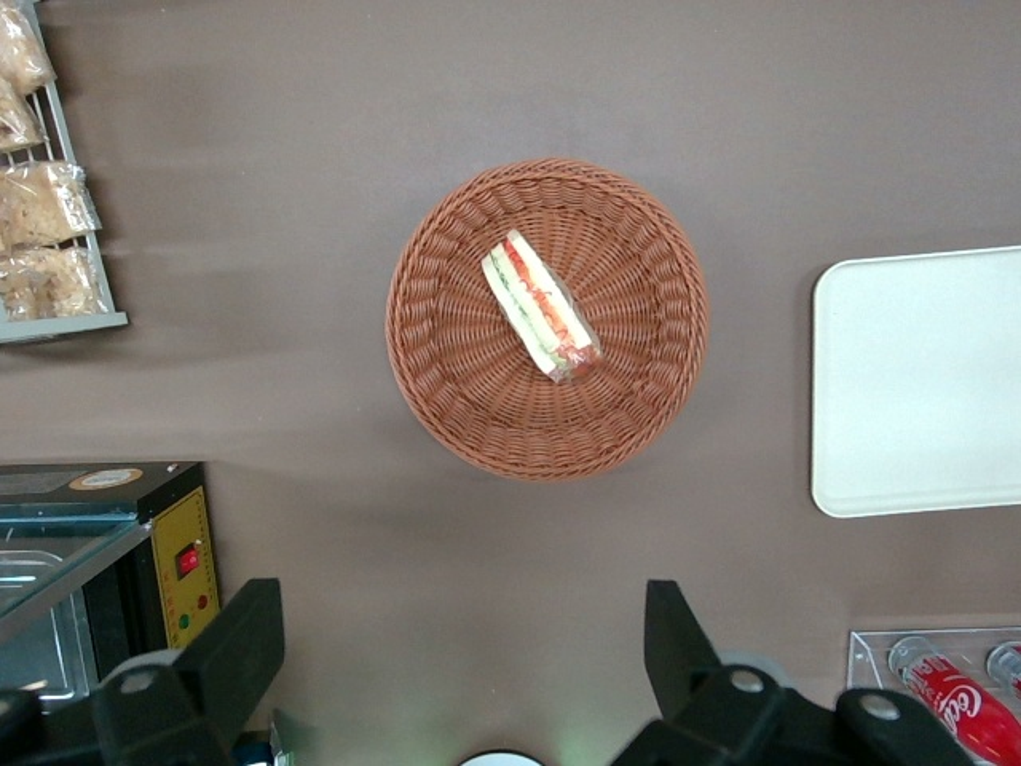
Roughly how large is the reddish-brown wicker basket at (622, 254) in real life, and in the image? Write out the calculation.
Actual span: about 29.2 cm
Edge pixels: (475, 464), (619, 176)
Apparent span = sqrt((619 - 475)^2 + (464 - 176)^2) = 322 px
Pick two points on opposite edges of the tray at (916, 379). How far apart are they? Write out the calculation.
Actual span: about 26.6 cm
Edge pixels: (916, 256), (916, 511)
Apparent span = 511 - 256 = 255 px
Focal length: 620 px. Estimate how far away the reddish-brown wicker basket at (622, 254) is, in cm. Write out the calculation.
Depth = focal length * actual span / apparent span = 620 * 29.2 / 322 = 56.2 cm
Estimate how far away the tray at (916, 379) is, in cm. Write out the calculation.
Depth = focal length * actual span / apparent span = 620 * 26.6 / 255 = 64.7 cm
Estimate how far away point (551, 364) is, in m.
0.503
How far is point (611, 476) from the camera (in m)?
0.649
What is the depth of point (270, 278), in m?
0.613
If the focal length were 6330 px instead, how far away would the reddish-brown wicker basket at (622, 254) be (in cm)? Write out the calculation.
Depth = focal length * actual span / apparent span = 6330 * 29.2 / 322 = 574.0 cm
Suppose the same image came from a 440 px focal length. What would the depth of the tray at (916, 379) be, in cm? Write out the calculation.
Depth = focal length * actual span / apparent span = 440 * 26.6 / 255 = 45.9 cm
